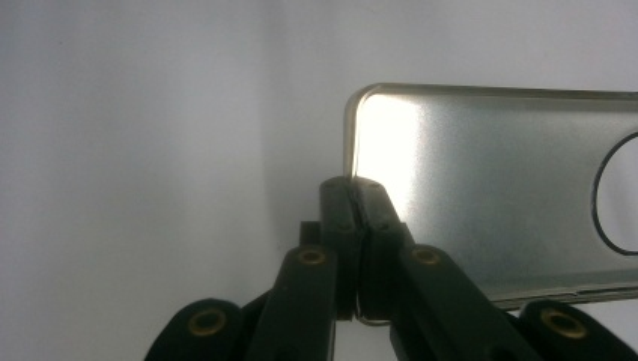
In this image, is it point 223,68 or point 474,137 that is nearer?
point 474,137

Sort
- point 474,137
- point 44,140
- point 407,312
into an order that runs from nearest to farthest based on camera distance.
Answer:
point 407,312 < point 474,137 < point 44,140

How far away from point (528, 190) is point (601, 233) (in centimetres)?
4.4

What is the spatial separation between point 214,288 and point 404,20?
0.190 metres

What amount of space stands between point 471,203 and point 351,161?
0.135 ft

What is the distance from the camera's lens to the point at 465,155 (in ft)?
0.322

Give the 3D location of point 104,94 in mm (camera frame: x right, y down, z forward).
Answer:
(-103, -42, 156)

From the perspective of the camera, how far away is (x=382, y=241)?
2.79 inches

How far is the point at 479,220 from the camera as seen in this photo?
10.4cm

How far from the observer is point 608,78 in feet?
0.755

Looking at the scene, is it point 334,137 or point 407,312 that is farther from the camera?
point 334,137

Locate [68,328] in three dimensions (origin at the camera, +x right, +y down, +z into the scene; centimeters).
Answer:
(-10.1, 6.0, 13.1)

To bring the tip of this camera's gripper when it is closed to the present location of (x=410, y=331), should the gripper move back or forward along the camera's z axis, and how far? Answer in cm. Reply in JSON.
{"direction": "back", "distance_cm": 4.8}

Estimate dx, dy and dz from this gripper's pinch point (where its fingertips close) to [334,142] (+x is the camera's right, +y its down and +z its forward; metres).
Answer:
(0.000, -0.027, 0.062)

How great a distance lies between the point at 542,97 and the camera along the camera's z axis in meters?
0.099

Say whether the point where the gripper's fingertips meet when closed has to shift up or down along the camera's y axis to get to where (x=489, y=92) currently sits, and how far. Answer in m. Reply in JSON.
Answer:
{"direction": "up", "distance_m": 0.033}

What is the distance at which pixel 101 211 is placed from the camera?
14.4cm

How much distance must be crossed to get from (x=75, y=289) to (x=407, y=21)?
225 millimetres

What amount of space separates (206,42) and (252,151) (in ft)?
0.213

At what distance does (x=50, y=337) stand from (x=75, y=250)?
0.034m

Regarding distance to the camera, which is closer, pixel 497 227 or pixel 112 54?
pixel 497 227

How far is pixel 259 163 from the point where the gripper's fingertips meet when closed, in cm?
6.6

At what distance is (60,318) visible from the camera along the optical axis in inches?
5.17

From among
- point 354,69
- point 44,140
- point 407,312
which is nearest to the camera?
point 407,312

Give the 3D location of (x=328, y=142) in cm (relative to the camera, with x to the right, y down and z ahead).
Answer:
(0.5, -2.1, 17.4)

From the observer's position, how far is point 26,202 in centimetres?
13.9

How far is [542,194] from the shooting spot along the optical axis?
108 millimetres
